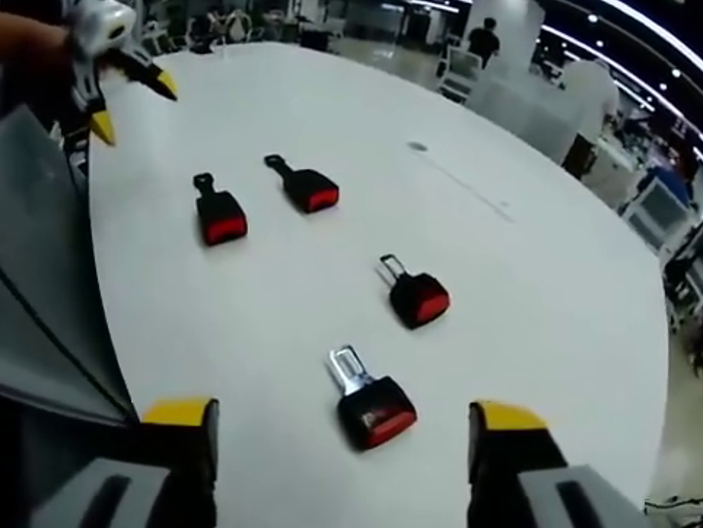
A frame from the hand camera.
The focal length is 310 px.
Q: Camera-wise, the spot at pixel (111,248) or the spot at pixel (550,301), which is closer?
A: The spot at pixel (111,248).
Q: Camera-wise, the spot at pixel (237,99) or the spot at pixel (330,239), which is closer?
A: The spot at pixel (330,239).
Q: Camera-wise, the spot at pixel (552,177) or the spot at pixel (359,482), which is closer?
A: The spot at pixel (359,482).
Q: Distance of the spot at pixel (390,146) from the lens in mm? No need to be exact.
A: 580 millimetres.
Q: Estimate the real-world distance between the spot at pixel (111,248) and the spot at pixel (550,301). [mm] No need to be exact.
A: 575 millimetres.
